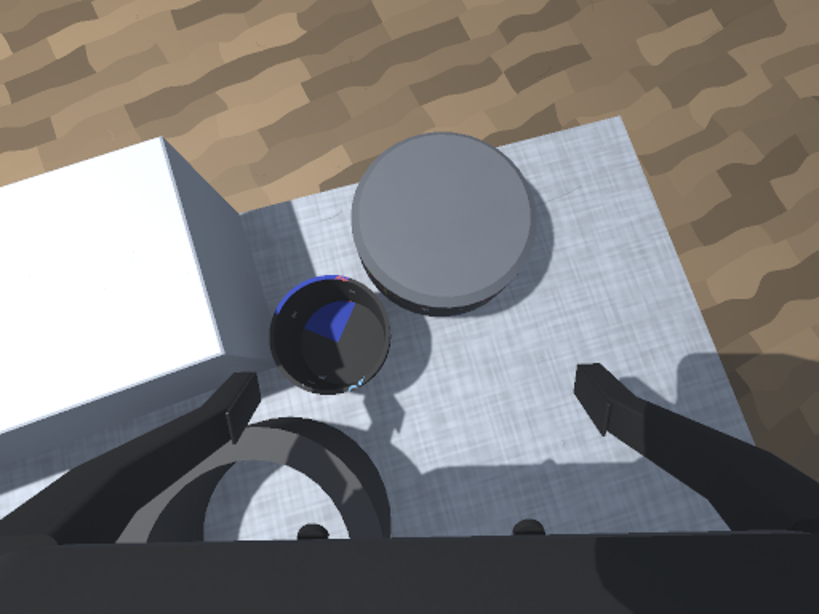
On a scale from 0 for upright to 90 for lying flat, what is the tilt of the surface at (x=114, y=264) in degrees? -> 90 deg
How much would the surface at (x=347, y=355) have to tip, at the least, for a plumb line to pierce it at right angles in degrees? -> 0 deg
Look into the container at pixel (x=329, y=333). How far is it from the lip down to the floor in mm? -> 37 millimetres
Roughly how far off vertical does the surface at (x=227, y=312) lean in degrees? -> 0 deg
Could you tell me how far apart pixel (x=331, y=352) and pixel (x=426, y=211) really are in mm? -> 83 millimetres
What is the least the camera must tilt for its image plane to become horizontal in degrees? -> 10 deg
